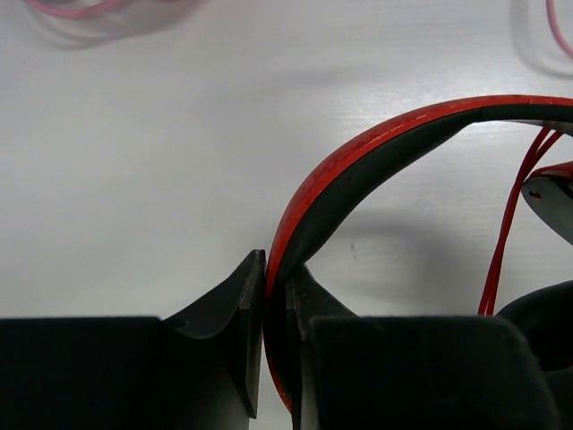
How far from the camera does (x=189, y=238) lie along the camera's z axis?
0.922ft

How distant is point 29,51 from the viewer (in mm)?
293

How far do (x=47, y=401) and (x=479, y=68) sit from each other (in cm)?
30.7

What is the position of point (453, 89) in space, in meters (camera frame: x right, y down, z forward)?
(0.123, -0.098, 0.259)

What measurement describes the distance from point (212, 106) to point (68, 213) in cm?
15.1

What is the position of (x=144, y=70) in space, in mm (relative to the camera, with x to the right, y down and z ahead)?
(-118, -122, 283)

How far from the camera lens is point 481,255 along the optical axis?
0.259m

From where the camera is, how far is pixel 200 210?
280 millimetres

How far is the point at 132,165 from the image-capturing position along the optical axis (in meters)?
0.285

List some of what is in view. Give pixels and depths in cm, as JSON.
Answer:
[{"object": "headband", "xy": [358, 171], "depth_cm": 10.8}]

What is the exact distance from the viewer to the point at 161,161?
283 millimetres

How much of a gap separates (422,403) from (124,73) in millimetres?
324

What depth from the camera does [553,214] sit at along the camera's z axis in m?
0.151

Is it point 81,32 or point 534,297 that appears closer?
point 534,297

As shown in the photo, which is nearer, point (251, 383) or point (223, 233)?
point (251, 383)

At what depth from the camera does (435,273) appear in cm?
26.2

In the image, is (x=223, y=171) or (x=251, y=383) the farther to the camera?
(x=223, y=171)

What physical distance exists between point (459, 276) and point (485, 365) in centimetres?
25.6
